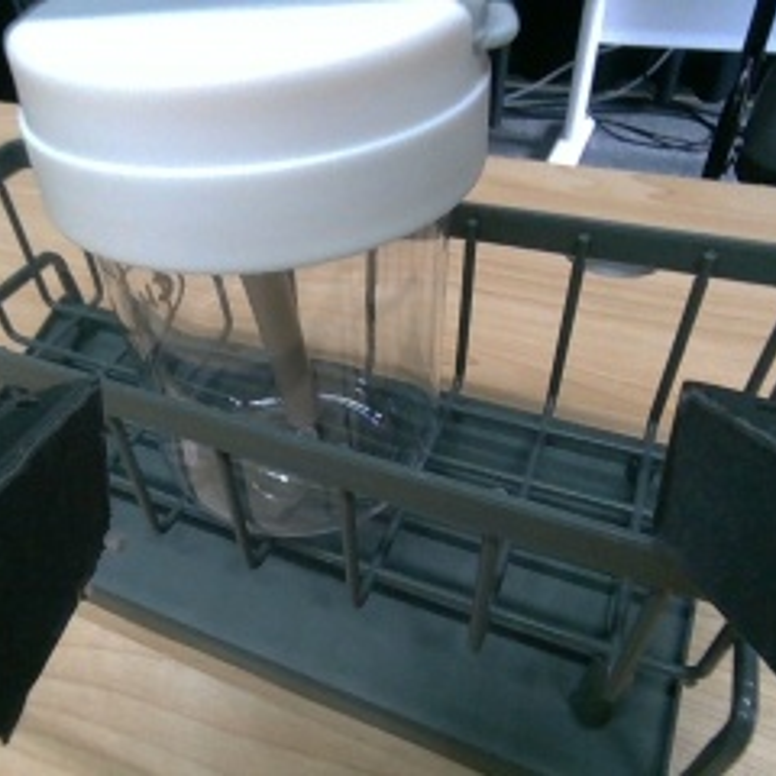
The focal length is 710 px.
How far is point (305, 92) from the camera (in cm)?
9.4
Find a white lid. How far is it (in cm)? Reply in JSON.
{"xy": [253, 134], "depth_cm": 9.6}
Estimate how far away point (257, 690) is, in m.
0.19
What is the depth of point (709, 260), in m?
0.16
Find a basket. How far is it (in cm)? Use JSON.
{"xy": [476, 619], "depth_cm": 14.2}
